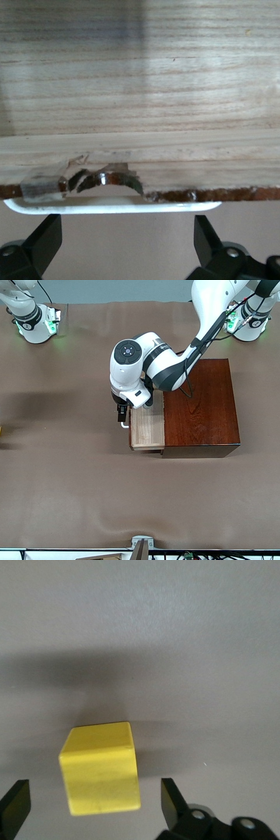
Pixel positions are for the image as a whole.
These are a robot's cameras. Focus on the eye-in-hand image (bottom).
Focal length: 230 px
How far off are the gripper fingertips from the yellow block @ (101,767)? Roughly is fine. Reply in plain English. My estimate: 0.02 m.
